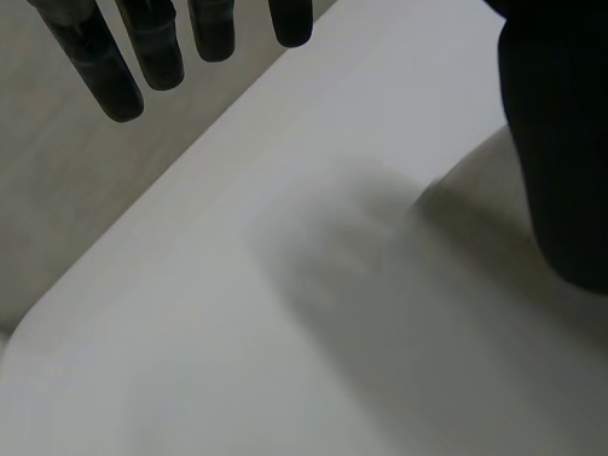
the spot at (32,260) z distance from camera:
56.3 cm
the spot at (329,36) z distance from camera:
49.3 cm
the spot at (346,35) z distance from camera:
46.5 cm
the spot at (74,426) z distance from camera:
34.0 cm
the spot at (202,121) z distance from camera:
55.7 cm
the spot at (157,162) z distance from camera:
56.0 cm
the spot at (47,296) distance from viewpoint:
57.2 cm
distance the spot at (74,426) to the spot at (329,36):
42.1 cm
